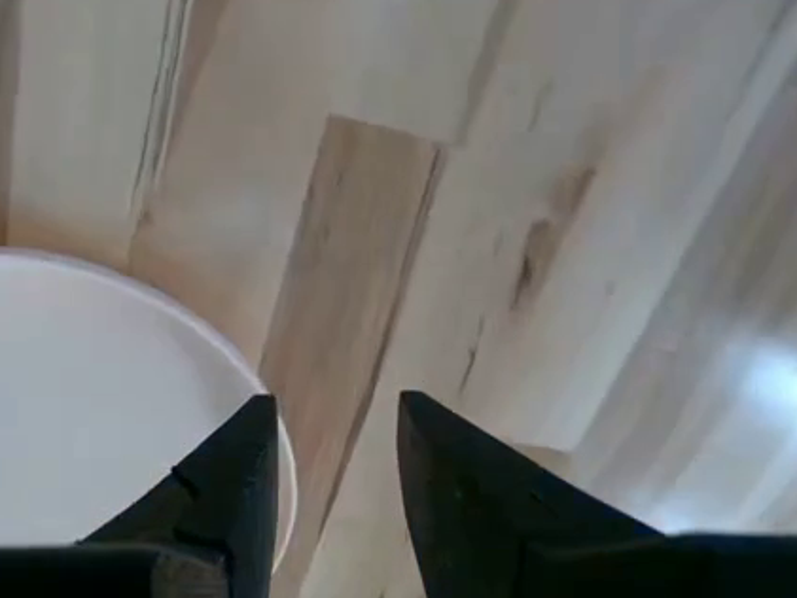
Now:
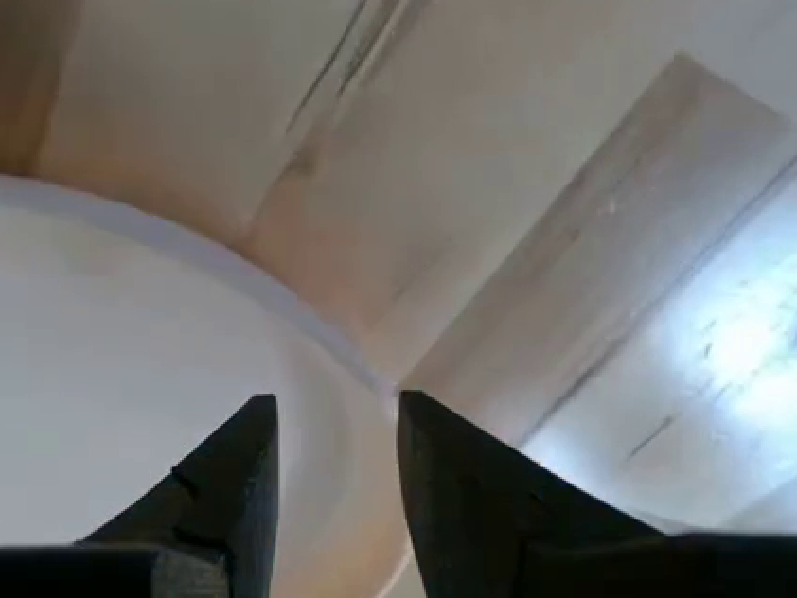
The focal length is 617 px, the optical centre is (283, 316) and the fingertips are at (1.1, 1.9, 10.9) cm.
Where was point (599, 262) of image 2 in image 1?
[352, 245]
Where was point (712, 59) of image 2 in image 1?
[353, 110]
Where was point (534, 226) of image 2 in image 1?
[298, 229]
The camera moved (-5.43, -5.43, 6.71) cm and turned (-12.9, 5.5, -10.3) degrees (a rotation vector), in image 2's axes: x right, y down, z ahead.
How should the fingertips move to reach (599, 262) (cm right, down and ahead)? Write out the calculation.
Match in image 1: (352, 245)
Lens distortion: small
Corrected for the turn = (352, 245) rotated by (12.9, -5.5, 10.3) degrees = (319, 109)
Parallax in x = 319 - 599 = -280 px
Pixels from centre = 319 - 283 = 36 px
Depth = (focal length × move right - pixels from centre × move ahead) / parallax = (617 × (-5.43) - 36 × 6.71) / (-280) = (-3350.31 - 241.56) / (-280) = -3591.87 / (-280) = 12.8 cm
Right of the camera = (x - centre x) × depth / focal length = (599 - 283) × 12.8 / 617 = 6.6 cm
Down from the camera = (y - centre y) × depth / focal length = (262 - 316) × 12.8 / 617 = -1.1 cm
From the fingertips = (right, down, depth) - fingertips = (6.6, -1.1, 12.8) - (1.1, 1.9, 10.9) = (5.5, -3.0, 1.9) cm
Between the fingers? no
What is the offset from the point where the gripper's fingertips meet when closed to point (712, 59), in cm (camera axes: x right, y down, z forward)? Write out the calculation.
Match in image 1: (353, 110)
Lens distortion: small
Corrected for the turn = (353, 110) rotated by (12.9, -5.5, 10.3) degrees = (350, -44)
Parallax in x = 350 - 712 = -362 px
Pixels from centre = 350 - 283 = 67 px
Depth = (focal length × move right - pixels from centre × move ahead) / parallax = (617 × (-5.43) - 67 × 6.71) / (-362) = (-3350.31 - 449.57) / (-362) = -3799.88 / (-362) = 10.5 cm
Right of the camera = (x - centre x) × depth / focal length = (712 - 283) × 10.5 / 617 = 7.3 cm
Down from the camera = (y - centre y) × depth / focal length = (59 - 316) × 10.5 / 617 = -4.4 cm
From the fingertips = (right, down, depth) - fingertips = (7.3, -4.4, 10.5) - (1.1, 1.9, 10.9) = (6.2, -6.3, -0.4) cm
Between the fingers? no
